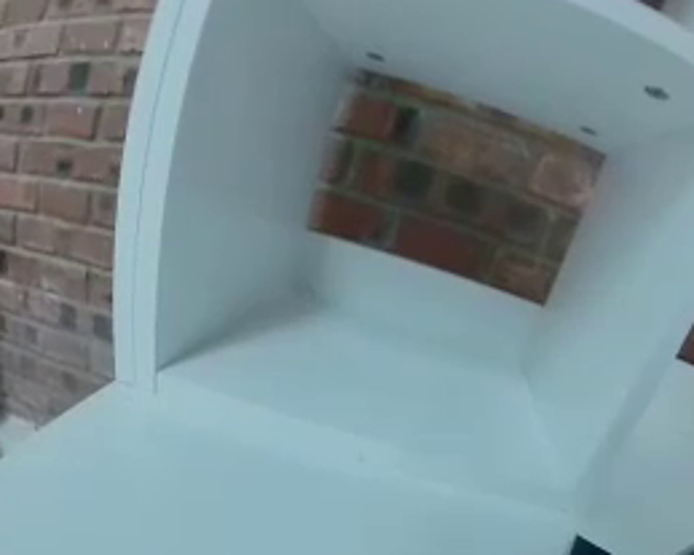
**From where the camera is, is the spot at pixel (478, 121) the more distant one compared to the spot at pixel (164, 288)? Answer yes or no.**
yes

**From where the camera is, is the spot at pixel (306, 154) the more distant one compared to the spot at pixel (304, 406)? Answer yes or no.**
yes

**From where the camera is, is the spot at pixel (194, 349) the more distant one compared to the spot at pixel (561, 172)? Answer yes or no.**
no

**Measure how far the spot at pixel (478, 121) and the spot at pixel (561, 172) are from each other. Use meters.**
0.109 meters

